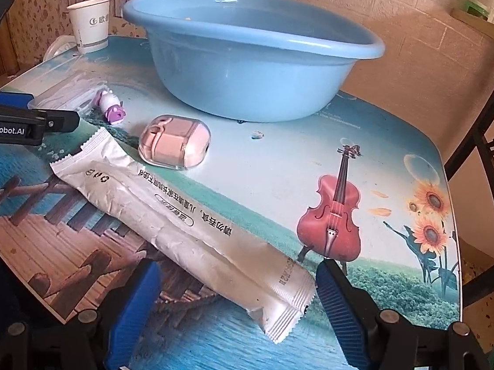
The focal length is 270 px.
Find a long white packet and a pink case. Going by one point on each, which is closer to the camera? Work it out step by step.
Long white packet: at (240, 266), depth ≈ 12.7 cm
Pink case: at (172, 141), depth ≈ 17.1 cm
Comparison: 12.7 < 17.1
Closer to the camera: long white packet
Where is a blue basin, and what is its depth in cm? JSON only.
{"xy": [238, 54], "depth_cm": 16.2}
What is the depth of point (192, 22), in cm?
13.9
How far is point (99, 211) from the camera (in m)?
0.158
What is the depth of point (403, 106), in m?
0.626
